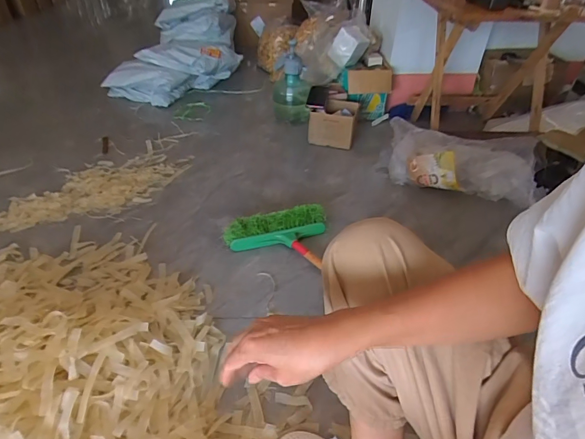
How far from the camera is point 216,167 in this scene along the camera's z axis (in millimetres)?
1360

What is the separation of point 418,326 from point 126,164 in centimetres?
124.4

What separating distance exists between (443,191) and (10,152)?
150.2 cm

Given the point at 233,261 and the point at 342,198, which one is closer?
the point at 233,261

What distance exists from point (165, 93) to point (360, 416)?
162.0 cm

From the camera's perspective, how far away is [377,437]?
0.51m

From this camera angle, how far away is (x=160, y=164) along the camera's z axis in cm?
135.2

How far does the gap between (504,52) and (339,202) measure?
1063mm

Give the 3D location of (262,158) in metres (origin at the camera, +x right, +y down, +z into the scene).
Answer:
(-0.110, -0.224, 1.421)

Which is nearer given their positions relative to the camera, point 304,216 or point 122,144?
point 304,216

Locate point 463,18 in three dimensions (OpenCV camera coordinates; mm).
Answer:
(436, -513, 987)

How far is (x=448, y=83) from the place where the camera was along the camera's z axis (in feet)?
5.14

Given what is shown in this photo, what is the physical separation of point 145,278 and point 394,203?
29.68 inches

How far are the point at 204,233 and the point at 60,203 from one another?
462mm

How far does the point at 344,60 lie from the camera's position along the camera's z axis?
1.53m

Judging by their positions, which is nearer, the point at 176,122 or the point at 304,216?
the point at 304,216

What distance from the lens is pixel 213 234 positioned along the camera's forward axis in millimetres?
1102

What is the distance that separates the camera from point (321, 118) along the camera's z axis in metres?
1.42

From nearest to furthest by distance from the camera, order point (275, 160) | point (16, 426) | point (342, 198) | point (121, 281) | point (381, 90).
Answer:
point (16, 426)
point (121, 281)
point (342, 198)
point (275, 160)
point (381, 90)

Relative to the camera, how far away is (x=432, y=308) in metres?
0.37

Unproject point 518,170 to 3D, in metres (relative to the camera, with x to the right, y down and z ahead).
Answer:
(0.652, -0.140, 1.121)

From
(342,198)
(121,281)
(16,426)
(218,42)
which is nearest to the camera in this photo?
(16,426)

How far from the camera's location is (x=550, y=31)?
3.875ft
